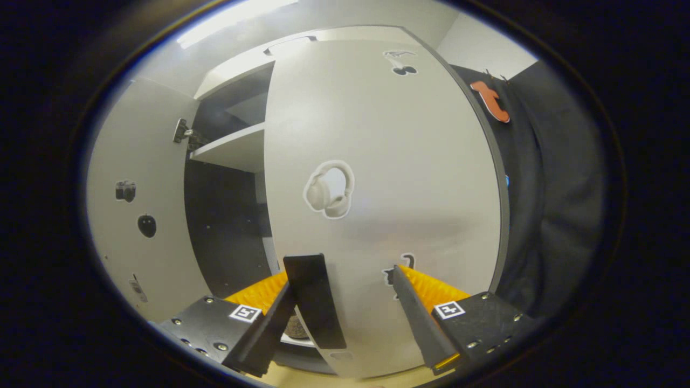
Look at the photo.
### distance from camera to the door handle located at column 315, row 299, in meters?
approximately 0.123 m

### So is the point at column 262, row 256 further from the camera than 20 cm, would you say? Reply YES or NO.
YES

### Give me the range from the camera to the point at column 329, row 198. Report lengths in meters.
approximately 0.166 m

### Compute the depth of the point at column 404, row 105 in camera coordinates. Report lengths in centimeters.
approximately 16.0 cm

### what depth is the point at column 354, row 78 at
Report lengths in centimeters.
approximately 16.7 cm

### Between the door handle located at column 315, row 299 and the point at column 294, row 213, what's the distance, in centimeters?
approximately 9.6 cm

